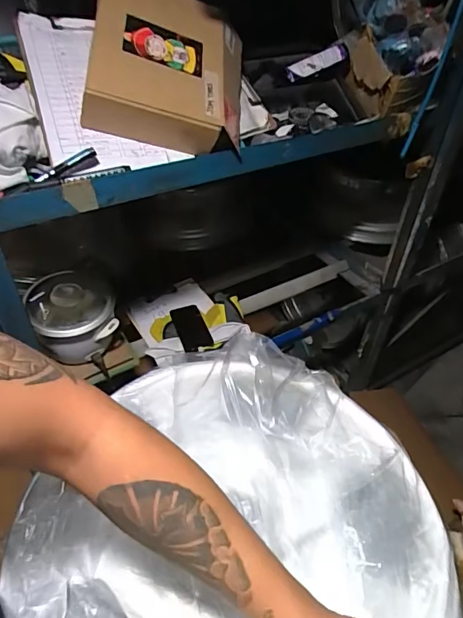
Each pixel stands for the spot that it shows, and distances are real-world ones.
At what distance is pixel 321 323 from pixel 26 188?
2.874 ft

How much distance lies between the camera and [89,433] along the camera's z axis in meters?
0.33

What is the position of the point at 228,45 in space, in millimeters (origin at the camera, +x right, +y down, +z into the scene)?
(-6, -478, 798)

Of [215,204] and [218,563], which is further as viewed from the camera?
[215,204]

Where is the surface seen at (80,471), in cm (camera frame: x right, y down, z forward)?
(-11.7, 12.6, 33.9)

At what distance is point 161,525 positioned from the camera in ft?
1.10

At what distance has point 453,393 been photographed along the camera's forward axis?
211.0cm

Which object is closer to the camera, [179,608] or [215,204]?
[179,608]

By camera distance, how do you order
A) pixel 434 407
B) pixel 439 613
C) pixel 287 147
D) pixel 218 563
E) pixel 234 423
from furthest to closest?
pixel 434 407 > pixel 287 147 > pixel 234 423 > pixel 439 613 > pixel 218 563

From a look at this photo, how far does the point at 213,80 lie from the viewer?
71.4 cm

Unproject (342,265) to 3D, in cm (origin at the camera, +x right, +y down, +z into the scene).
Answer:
(39.1, -15.4, 155.2)

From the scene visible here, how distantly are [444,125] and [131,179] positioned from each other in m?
0.77

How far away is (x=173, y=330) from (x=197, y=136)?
0.61 meters

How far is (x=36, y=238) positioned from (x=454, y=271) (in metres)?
1.86

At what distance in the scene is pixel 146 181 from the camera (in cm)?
69.4

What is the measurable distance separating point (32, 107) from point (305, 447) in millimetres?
626

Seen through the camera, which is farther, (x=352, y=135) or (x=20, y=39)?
(x=352, y=135)

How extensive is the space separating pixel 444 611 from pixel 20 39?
967mm

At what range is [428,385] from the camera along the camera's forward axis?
214.7 centimetres

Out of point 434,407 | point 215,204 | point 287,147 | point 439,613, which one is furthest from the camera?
point 434,407

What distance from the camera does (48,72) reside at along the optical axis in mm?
714

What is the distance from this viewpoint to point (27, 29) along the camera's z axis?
2.369 feet

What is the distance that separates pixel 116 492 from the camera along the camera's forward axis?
33.7 centimetres
